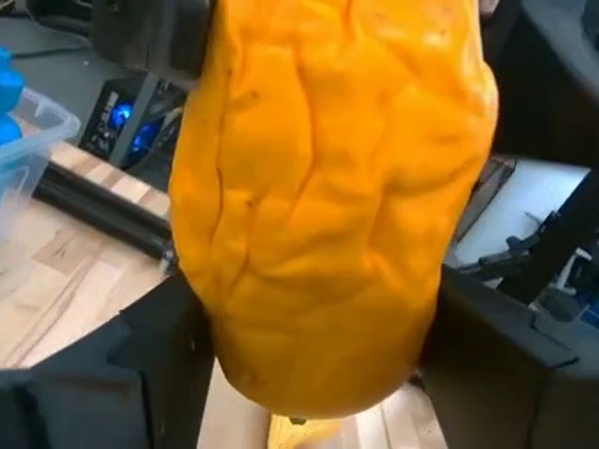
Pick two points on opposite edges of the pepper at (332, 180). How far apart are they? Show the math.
Real span ~ 5.0 cm
Edges: (176, 148), (463, 207)
Apparent span = sqrt((463 - 176)**2 + (207 - 148)**2) = 293 px
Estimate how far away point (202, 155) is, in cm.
7.7
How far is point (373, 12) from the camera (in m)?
0.069
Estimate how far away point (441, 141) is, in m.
0.072
